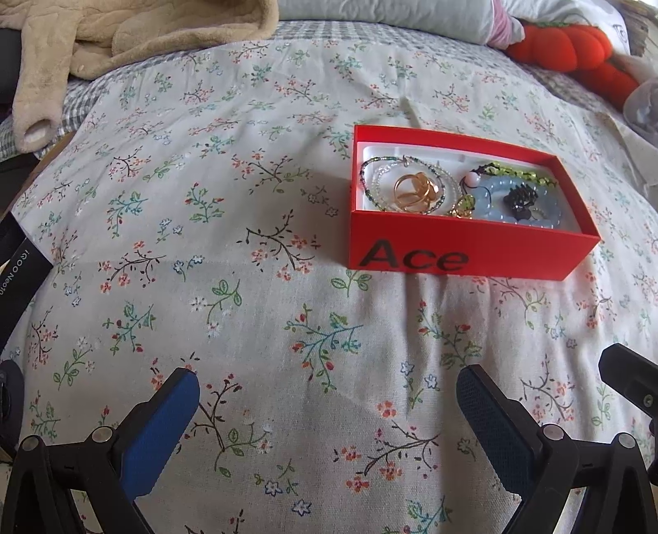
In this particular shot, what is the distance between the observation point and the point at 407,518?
117 mm

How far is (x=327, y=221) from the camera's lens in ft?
0.742

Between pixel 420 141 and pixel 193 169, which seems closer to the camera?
pixel 420 141

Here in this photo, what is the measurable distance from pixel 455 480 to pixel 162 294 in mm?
221

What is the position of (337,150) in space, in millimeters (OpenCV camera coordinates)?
(8, -119, 267)

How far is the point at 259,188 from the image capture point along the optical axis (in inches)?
9.57

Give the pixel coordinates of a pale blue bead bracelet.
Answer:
[493, 197]

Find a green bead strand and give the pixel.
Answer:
[518, 175]

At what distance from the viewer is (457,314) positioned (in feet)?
0.611

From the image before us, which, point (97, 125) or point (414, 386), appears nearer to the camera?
point (414, 386)

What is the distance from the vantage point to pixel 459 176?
20.6 centimetres

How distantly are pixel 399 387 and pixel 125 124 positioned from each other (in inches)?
20.32

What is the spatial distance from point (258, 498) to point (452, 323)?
0.520ft

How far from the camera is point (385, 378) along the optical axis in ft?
0.549

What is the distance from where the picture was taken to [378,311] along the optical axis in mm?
190

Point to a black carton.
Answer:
(20,267)

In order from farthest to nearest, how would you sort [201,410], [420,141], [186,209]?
[186,209] > [420,141] > [201,410]

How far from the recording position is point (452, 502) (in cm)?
12.1

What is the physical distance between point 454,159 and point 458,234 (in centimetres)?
8.6

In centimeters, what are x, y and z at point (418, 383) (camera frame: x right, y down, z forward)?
(5.3, 6.4, 16.6)

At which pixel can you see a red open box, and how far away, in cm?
(464, 255), 18.2 cm
